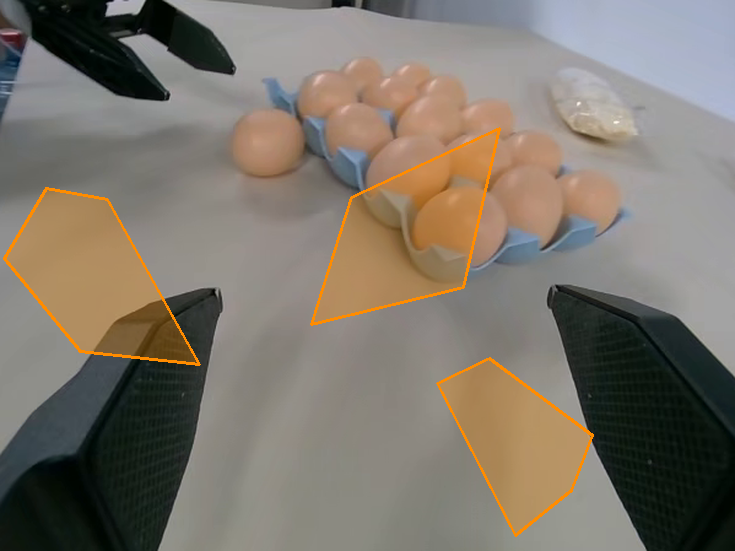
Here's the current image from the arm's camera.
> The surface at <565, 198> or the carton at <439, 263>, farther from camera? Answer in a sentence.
I'd go with the surface at <565, 198>.
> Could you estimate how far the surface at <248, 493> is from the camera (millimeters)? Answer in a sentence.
The depth is 145 mm.
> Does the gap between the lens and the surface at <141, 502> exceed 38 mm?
Yes
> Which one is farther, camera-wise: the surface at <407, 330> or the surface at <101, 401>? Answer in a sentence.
That's the surface at <407, 330>.
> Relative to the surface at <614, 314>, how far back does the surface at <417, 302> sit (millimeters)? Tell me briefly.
153 mm more distance.
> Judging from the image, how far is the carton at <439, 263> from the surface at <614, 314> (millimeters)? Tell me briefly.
Straight line: 141 mm.
